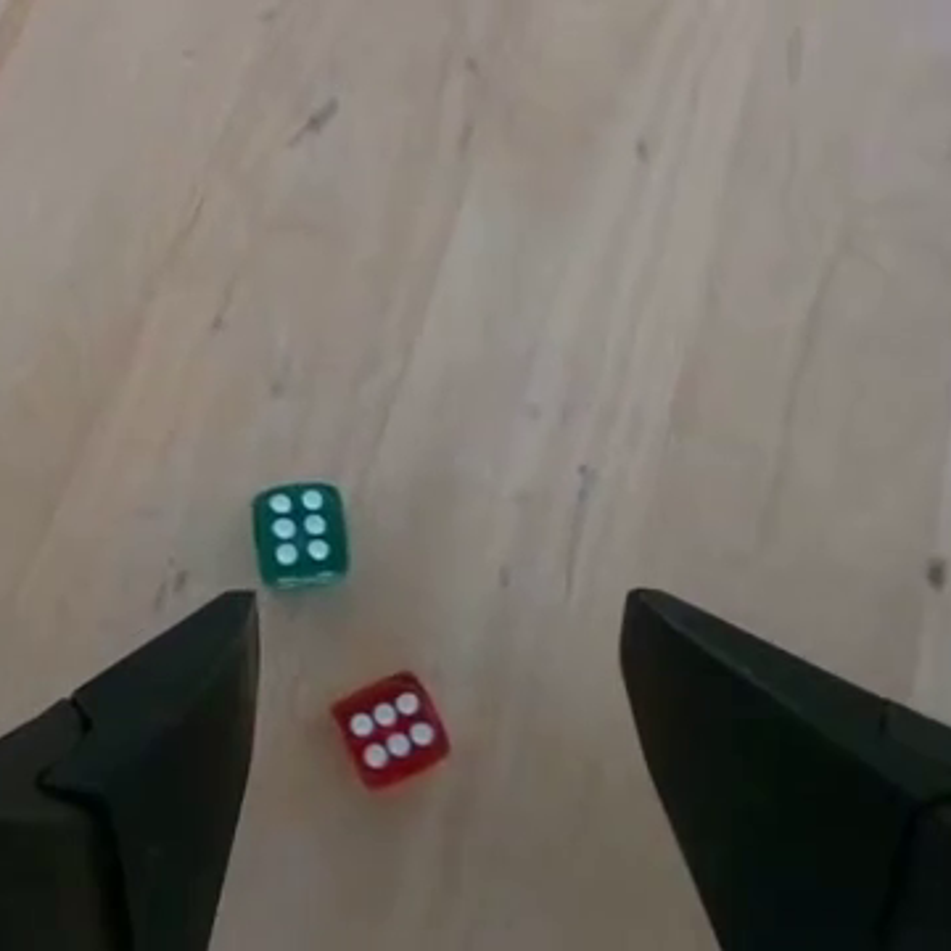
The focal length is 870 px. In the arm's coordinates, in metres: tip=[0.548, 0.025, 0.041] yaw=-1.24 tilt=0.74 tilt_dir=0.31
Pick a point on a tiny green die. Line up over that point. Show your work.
Tiny green die: at (299, 534)
Going straight down, the gripper lands at: (418, 669)
Error right in the picture ≈ -0.019 m
Error up in the picture ≈ 0.017 m
Picture right, in the arm's axes = (cos(yaw), sin(yaw)) = (cos(-1.24), sin(-1.24)) = (0.325, -0.946)
Picture up, in the arm's axes = (-sin(yaw), cos(yaw)) = (0.946, 0.325)
Move = error right × picture right + error up × picture up = -0.019 × (0.325, -0.946) + 0.017 × (0.946, 0.325) = (0.010, 0.023) m
Target = tip + move = (0.548, 0.025) + (0.010, 0.023) = (0.558, 0.048) m
Length of the move = √(0.010² + 0.023²) = 0.025 m
Lined up before moving (within 0.02 m)? 0.025 ≥ 0.02, so no
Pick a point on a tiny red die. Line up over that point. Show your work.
Tiny red die: at (389, 730)
Going straight down, the gripper lands at: (418, 669)
Error right in the picture ≈ -0.006 m
Error up in the picture ≈ -0.011 m
Picture right, in the arm's axes = (cos(yaw), sin(yaw)) = (cos(-1.24), sin(-1.24)) = (0.325, -0.946)
Picture up, in the arm's axes = (-sin(yaw), cos(yaw)) = (0.946, 0.325)
Move = error right × picture right + error up × picture up = -0.006 × (0.325, -0.946) + (-0.011) × (0.946, 0.325) = (-0.012, 0.002) m
Target = tip + move = (0.548, 0.025) + (-0.012, 0.002) = (0.536, 0.027) m
Length of the move = √((-0.012)² + 0.002²) = 0.012 m
Lined up before moving (within 0.02 m)? 0.012 < 0.02, so yes
